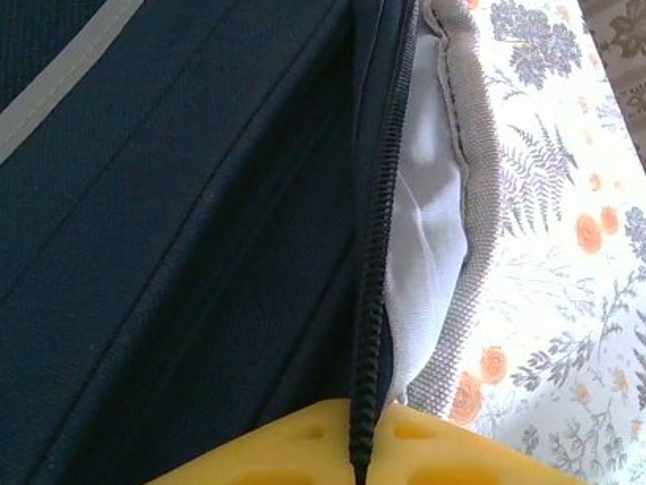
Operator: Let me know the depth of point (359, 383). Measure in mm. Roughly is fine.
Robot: 84 mm, roughly.
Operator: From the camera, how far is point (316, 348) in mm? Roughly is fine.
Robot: Estimated at 112 mm.
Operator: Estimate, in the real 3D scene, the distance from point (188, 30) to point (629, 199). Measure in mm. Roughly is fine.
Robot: 563 mm
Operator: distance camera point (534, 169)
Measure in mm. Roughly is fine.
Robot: Close to 523 mm.
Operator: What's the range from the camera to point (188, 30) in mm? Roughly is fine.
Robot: Close to 142 mm.
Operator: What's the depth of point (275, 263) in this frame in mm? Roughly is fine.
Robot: Point (275, 263) sits about 123 mm away.
